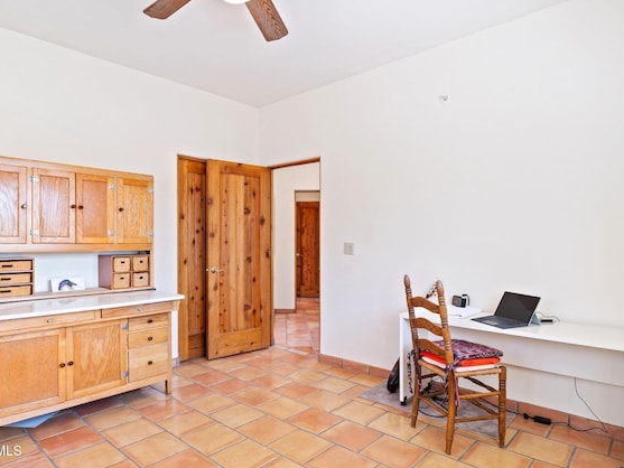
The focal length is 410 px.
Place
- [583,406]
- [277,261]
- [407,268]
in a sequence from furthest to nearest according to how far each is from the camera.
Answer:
1. [277,261]
2. [407,268]
3. [583,406]

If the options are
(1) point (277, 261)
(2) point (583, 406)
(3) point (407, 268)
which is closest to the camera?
(2) point (583, 406)

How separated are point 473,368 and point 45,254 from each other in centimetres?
324

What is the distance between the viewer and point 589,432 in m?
2.72

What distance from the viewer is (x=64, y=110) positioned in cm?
334

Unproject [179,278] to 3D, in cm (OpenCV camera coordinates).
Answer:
(-137, 46, 418)

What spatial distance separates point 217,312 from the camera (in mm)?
4299

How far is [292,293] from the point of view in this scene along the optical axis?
22.4 feet

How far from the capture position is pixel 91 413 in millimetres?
2957

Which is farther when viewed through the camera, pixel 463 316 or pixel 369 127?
pixel 369 127

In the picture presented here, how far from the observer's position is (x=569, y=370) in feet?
9.19

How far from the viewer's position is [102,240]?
10.7 ft

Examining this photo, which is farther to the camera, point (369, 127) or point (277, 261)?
point (277, 261)

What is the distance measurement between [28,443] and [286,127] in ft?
12.0

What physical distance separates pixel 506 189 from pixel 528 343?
3.66ft

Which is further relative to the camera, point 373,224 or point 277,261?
point 277,261

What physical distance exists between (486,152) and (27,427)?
382 centimetres

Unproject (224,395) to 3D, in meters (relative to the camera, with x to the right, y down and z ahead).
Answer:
(-0.72, 1.32, 3.32)

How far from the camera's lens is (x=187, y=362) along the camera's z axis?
4201mm

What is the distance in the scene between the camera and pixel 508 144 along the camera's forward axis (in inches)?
121

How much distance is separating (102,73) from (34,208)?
1.45m

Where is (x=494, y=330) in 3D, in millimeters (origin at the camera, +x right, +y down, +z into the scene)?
(1152, 612, 2613)

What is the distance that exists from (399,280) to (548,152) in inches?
60.3
